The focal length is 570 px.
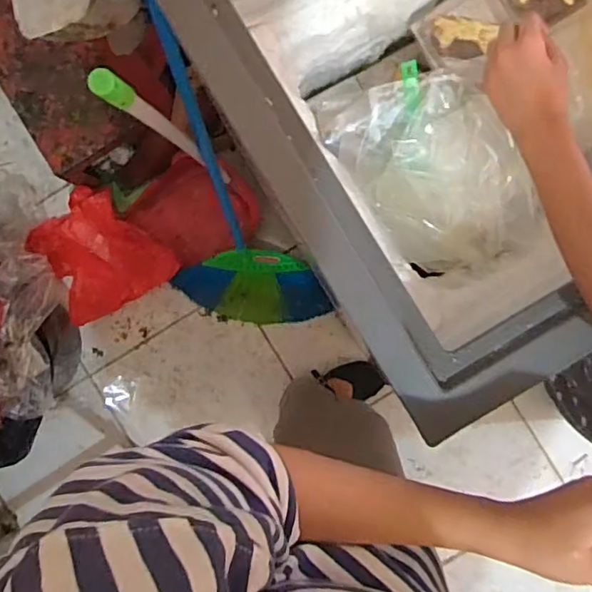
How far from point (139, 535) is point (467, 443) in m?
1.182

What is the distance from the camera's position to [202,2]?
0.522m

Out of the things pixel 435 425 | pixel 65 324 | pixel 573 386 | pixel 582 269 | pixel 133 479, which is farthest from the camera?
pixel 65 324

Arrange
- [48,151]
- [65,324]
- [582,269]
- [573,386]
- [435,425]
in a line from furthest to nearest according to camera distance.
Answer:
[65,324]
[48,151]
[573,386]
[435,425]
[582,269]

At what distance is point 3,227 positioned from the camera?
1287 millimetres

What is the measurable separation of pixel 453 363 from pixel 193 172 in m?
0.869

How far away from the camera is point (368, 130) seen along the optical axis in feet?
2.393

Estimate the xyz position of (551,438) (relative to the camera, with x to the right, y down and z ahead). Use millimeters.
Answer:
(562, 313, 1253)

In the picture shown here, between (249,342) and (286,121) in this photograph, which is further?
(249,342)

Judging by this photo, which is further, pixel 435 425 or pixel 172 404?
pixel 172 404

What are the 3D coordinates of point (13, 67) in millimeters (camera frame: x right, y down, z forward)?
(-560, -453, 1129)

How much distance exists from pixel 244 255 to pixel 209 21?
2.438ft

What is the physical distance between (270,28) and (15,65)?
2.323ft

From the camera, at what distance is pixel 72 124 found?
1147 mm

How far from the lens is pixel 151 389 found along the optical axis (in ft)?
4.260

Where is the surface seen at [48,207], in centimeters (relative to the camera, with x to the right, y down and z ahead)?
(-56.4, -20.2, 129.7)

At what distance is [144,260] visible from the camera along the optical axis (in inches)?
49.80

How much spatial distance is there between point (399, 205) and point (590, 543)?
17.40 inches

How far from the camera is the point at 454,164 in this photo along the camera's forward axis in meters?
0.715

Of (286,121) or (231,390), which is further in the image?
(231,390)

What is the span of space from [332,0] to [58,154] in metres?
0.664

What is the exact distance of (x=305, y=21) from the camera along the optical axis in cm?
69.0

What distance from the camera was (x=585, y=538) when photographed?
37.4cm
